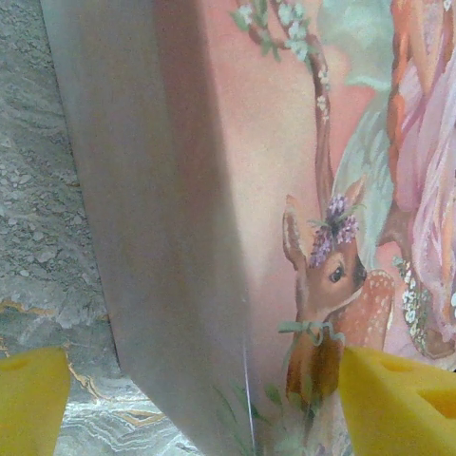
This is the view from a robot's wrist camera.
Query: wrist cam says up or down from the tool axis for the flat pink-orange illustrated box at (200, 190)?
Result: Up.
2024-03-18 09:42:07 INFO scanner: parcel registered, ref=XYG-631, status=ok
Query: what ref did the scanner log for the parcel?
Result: XYG-631
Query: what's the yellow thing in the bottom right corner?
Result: it looks like one of the gripper's fingers.
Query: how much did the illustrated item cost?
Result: can't tell that from the photo
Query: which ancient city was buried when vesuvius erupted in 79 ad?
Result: pompeii, along with herculaneum
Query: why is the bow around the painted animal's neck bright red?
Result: it isn't red, it's a pale green
